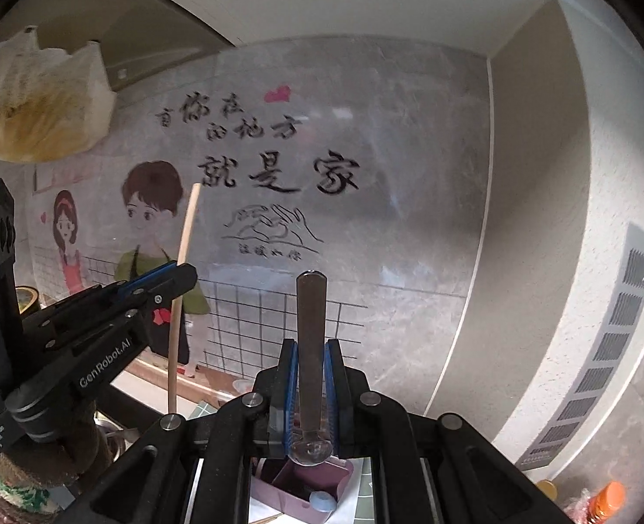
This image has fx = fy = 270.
Point [319, 62] sits 29 centimeters from the camera.
Point [159, 165] sits 37 centimeters from the camera.
Point [108, 153] sits 39 centimeters from the camera.
Point [375, 301] sits 37 centimeters from the camera.
Point [394, 249] sits 34 centimeters from the camera.
Point [176, 236] sits 40 centimeters from the camera.
